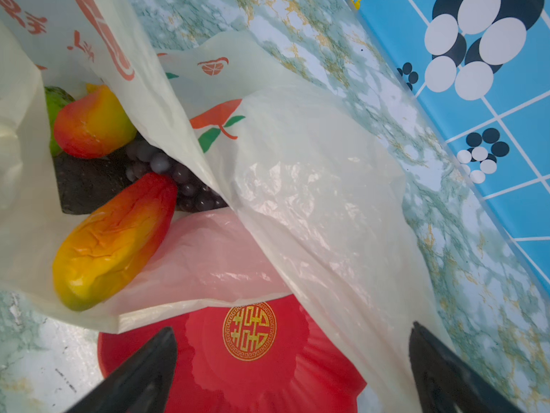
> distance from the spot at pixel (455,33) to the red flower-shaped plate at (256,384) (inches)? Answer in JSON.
{"estimate_in": 21.7}
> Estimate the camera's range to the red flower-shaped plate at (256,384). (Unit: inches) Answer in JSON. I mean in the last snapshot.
{"estimate_in": 10.4}
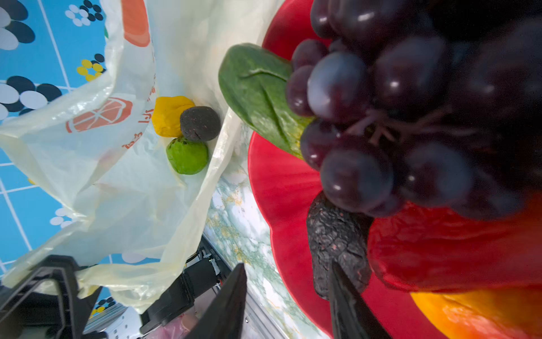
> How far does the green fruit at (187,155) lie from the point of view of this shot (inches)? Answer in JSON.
{"estimate_in": 12.6}
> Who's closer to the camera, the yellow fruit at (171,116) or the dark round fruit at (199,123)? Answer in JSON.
{"estimate": "dark round fruit"}
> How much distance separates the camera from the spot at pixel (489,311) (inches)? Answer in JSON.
{"estimate_in": 3.0}
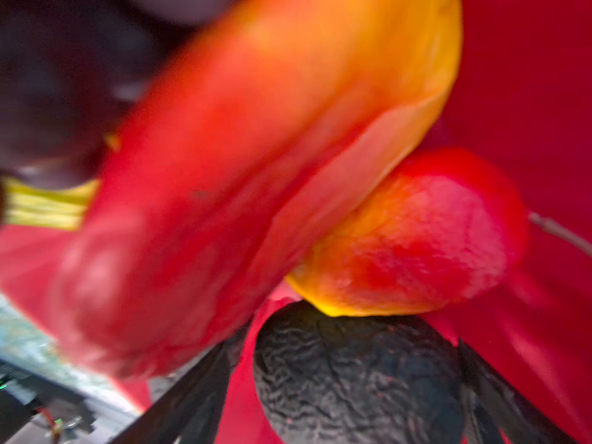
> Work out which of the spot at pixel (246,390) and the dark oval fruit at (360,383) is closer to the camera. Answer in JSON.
{"estimate": "dark oval fruit at (360,383)"}
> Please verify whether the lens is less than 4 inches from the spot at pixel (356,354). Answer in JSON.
{"estimate": true}
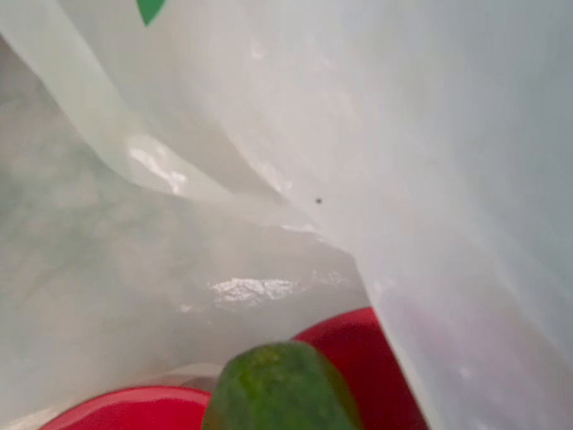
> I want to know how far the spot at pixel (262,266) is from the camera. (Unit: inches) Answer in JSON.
{"estimate_in": 5.8}
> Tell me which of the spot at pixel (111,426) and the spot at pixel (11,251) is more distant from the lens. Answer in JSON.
{"estimate": "spot at pixel (11,251)"}
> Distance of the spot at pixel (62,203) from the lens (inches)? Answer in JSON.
{"estimate_in": 6.2}
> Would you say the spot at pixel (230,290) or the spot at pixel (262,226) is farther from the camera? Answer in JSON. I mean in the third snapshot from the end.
{"estimate": "spot at pixel (262,226)"}
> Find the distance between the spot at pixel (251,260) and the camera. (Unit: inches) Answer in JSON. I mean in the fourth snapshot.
{"estimate_in": 5.8}
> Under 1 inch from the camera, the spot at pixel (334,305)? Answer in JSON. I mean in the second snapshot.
{"estimate": false}
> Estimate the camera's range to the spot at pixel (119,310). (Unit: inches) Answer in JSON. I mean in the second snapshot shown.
{"estimate_in": 23.7}
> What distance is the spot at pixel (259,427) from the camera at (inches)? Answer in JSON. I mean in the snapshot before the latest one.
{"estimate_in": 5.1}
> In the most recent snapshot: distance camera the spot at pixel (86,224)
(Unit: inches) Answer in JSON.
{"estimate_in": 6.1}
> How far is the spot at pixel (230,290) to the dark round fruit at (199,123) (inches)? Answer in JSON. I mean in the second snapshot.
{"estimate_in": 9.6}
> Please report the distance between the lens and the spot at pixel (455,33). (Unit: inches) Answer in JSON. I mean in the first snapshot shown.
{"estimate_in": 14.3}
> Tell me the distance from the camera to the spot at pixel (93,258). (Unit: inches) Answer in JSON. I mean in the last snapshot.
{"estimate_in": 6.0}
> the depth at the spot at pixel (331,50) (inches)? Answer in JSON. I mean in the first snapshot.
{"estimate_in": 16.5}
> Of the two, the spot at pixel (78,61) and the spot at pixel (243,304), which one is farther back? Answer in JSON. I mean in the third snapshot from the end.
{"estimate": "spot at pixel (78,61)"}
